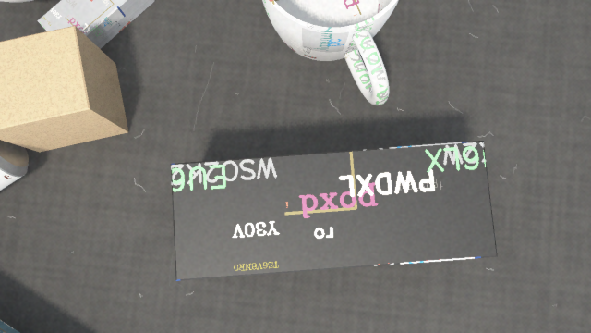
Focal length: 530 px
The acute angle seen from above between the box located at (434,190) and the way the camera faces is 86°.
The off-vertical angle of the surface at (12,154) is 0°.
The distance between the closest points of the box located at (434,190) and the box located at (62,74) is 5.6 centimetres.
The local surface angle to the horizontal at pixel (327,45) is 86°.
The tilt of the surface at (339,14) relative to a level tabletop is 0°.
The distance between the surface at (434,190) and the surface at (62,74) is 21.4 centimetres.
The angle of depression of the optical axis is 83°.
